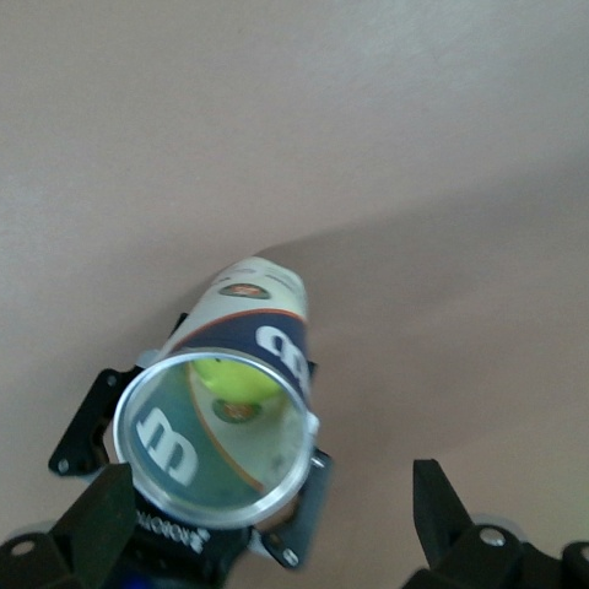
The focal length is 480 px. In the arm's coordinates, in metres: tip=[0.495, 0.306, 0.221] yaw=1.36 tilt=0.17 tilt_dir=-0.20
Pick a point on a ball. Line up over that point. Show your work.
Ball: pixel (232, 377)
Spot straight below the gripper: (288, 294)
Error right in the picture ≈ -0.024 m
Error up in the picture ≈ -0.002 m
Picture right, in the arm's axes = (cos(yaw), sin(yaw)) = (cos(1.36), sin(1.36)) = (0.209, 0.978)
Picture up, in the arm's axes = (-sin(yaw), cos(yaw)) = (-0.978, 0.209)
Move = error right · picture right + error up · picture up = -0.024 · (0.209, 0.978) + (-0.002) · (-0.978, 0.209) = (-0.003, -0.024) m
Goal = tip + move = (0.495, 0.306) + (-0.003, -0.024) = (0.492, 0.282) m
Length of the move = √((-0.003)² + (-0.024)²) = 0.024 m
Lined up already (within 0.02 m)? 0.024 ≥ 0.02, so no
